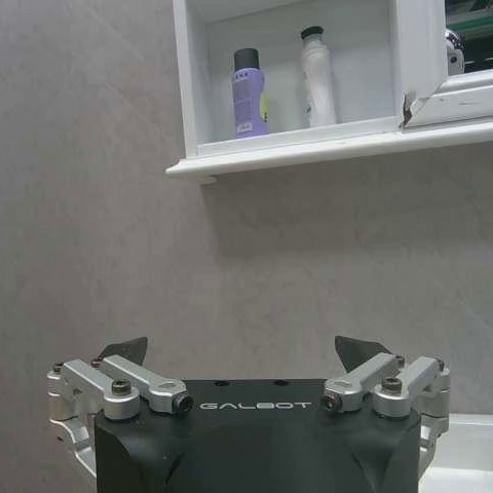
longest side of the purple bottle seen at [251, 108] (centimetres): 12
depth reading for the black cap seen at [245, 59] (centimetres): 52
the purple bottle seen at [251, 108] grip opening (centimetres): 4
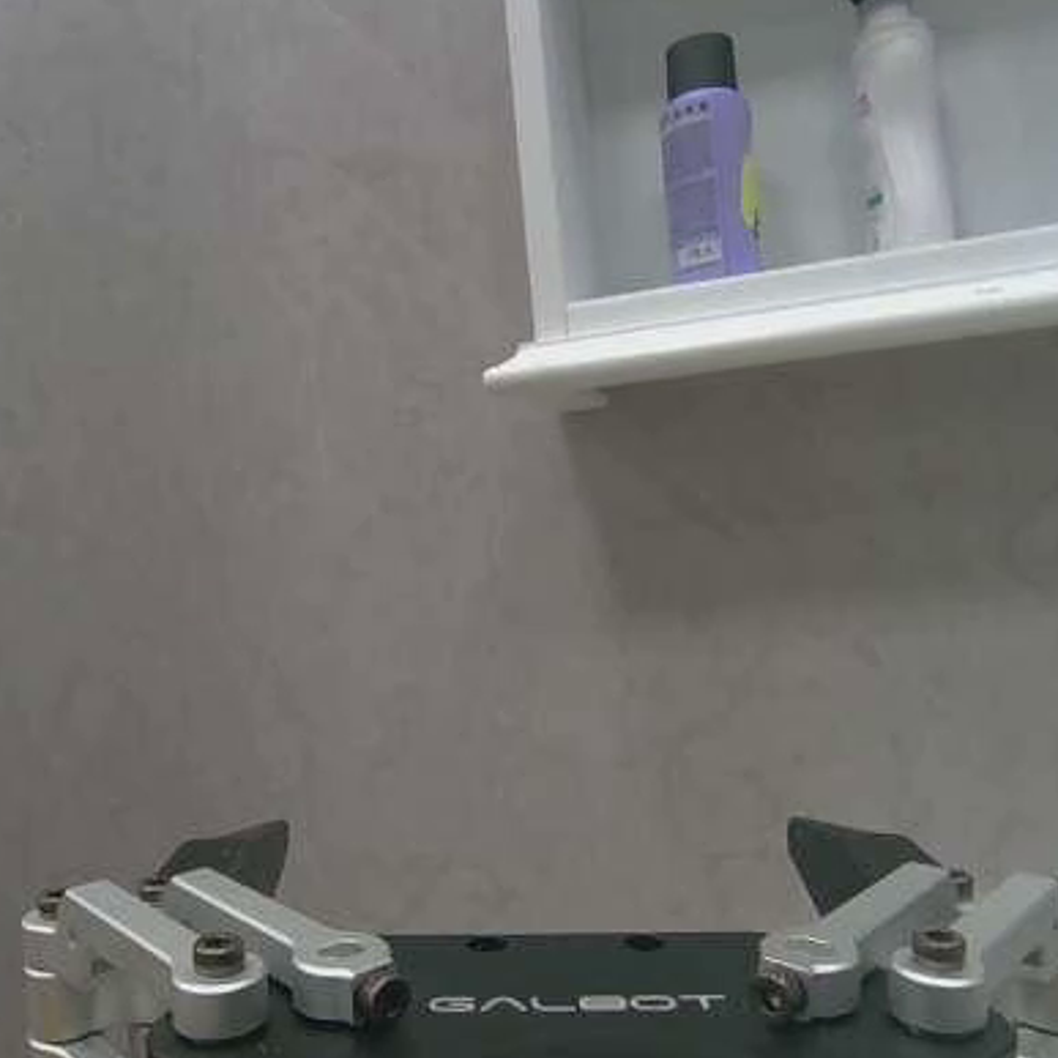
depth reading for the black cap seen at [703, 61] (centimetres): 50
